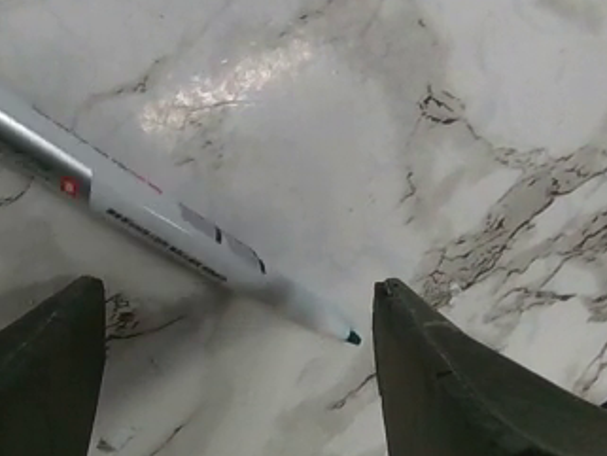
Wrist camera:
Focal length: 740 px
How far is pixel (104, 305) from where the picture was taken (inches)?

6.1 inches

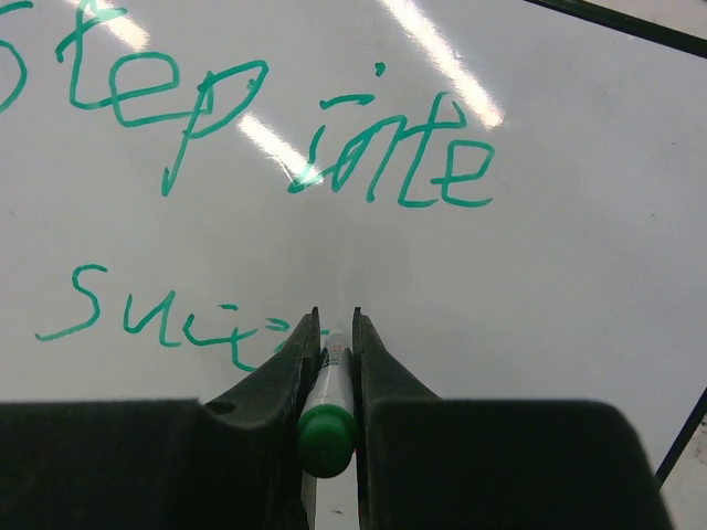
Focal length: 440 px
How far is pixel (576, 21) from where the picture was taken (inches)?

6.6 inches

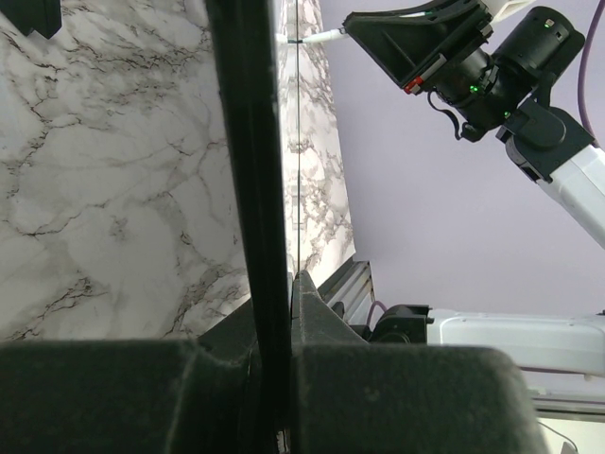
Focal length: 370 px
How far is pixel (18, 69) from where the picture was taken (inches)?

7.2 inches

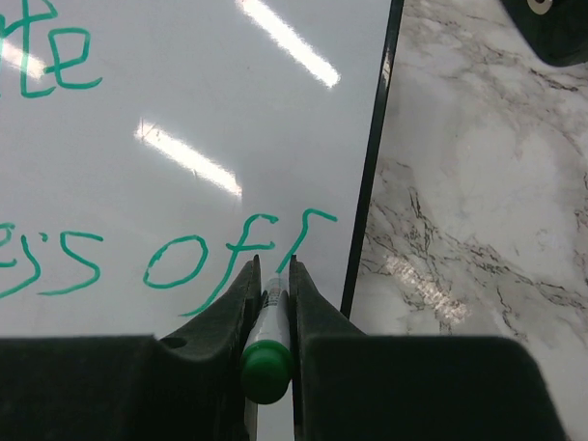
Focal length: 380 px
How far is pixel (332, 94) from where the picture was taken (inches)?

7.1 inches

